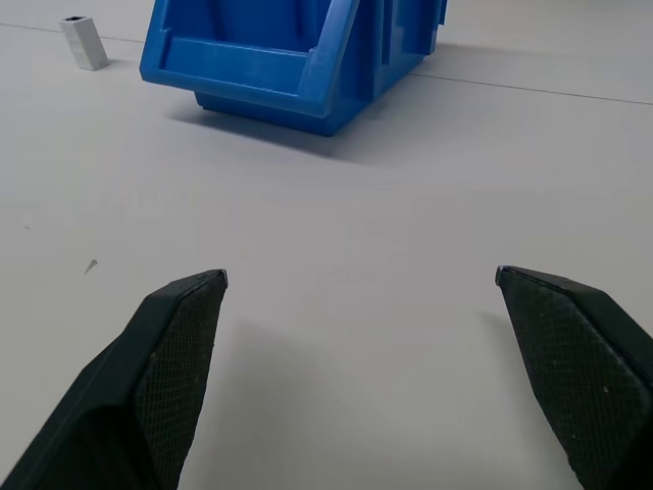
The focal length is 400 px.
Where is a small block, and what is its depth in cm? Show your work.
Pixel: (85, 42)
Opposite edges: (70, 48), (99, 37)
Size in pixels = sqrt((99 - 70)^2 + (48 - 37)^2) = 31 px
Actual size: about 2.4 cm
Depth = focal length * actual size / size in pixels = 400 * 2.4 / 31 = 31.0 cm
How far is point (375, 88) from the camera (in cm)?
21.3
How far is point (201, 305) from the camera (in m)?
0.084
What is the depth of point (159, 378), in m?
0.064
